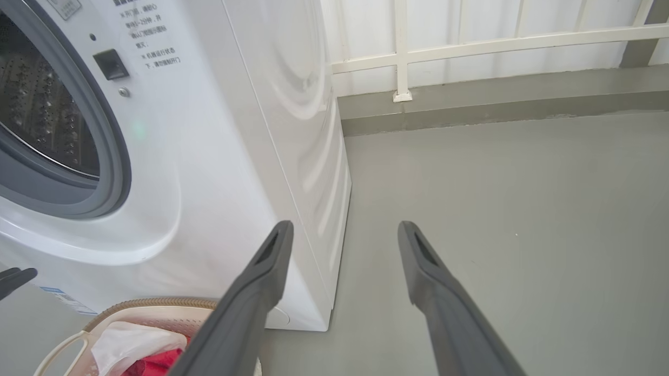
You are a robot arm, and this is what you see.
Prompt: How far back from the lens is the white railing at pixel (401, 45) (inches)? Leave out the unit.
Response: 43.6

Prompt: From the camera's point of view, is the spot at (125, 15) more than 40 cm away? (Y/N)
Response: N

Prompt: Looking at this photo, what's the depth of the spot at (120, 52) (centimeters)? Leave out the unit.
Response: 23.8

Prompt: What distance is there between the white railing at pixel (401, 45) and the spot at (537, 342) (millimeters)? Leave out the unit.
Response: 1090

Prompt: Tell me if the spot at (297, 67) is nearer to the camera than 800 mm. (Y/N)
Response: Y

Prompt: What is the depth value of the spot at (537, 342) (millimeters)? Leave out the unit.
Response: 432

